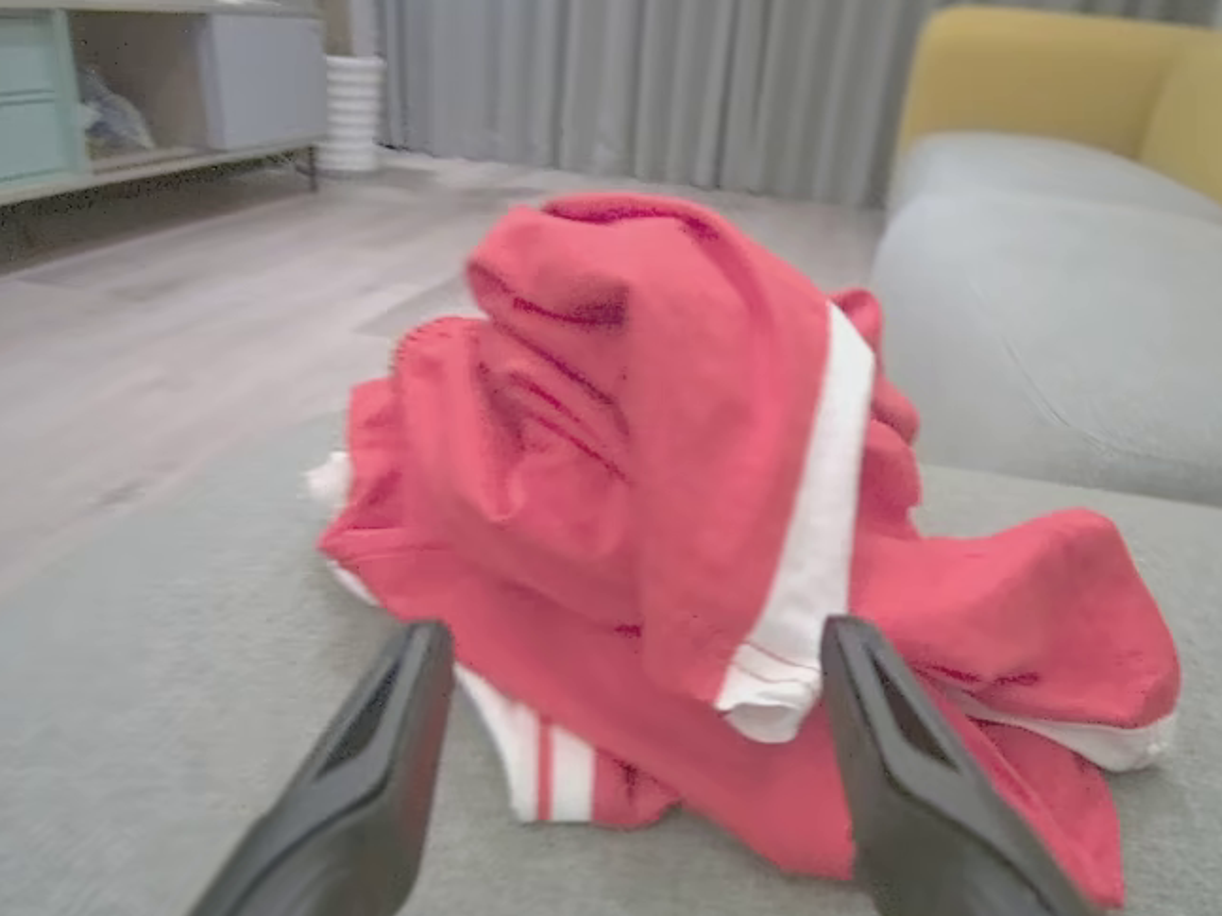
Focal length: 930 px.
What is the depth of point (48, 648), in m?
0.281
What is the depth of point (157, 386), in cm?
141.8
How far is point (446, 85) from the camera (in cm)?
355.7
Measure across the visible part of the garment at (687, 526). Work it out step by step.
Physical size ≈ 23.8 cm
Endpoints: (341, 458), (1162, 621)
Size in the image = sqrt((1162 - 341)^2 + (621 - 458)^2) = 837 px
